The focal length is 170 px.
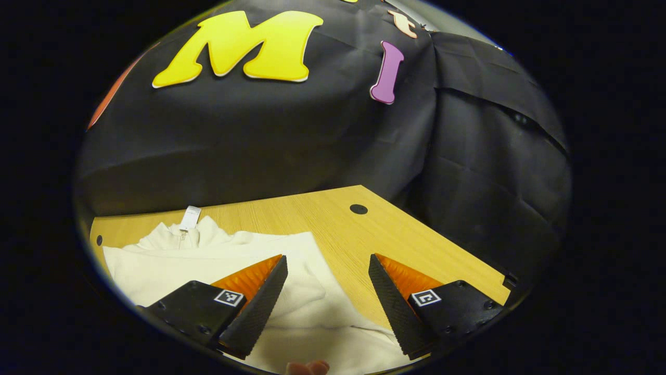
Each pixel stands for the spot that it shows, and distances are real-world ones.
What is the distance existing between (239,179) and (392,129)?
21.30 inches

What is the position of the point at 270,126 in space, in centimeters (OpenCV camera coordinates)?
(-13.6, -16.1, 32.4)

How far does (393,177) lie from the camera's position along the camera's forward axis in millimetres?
704

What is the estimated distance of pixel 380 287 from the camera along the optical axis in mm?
104

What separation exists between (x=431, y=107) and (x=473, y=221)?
2.278 ft

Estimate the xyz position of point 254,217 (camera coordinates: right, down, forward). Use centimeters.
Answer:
(-18.3, 7.0, 35.6)

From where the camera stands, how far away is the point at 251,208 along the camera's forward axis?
1.254 feet

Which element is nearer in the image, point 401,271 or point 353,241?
point 401,271

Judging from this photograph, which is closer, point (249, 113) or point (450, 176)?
point (249, 113)

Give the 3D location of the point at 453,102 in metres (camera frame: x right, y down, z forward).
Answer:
(0.591, -0.488, 0.533)

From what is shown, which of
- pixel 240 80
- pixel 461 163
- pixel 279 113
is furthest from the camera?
pixel 461 163

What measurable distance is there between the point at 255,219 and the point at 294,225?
0.312ft

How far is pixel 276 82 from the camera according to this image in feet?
0.892

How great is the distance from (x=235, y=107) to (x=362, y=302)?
0.457m

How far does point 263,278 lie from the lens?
96 millimetres

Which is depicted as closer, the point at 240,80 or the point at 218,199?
the point at 240,80

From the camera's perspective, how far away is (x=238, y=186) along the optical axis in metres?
0.363

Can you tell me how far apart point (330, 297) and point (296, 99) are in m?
0.436

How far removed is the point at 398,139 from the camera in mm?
604

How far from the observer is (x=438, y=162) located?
681 mm

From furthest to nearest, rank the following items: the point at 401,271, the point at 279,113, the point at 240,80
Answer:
the point at 279,113 → the point at 240,80 → the point at 401,271

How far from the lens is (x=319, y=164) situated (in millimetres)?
461

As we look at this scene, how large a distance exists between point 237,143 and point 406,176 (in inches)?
29.38
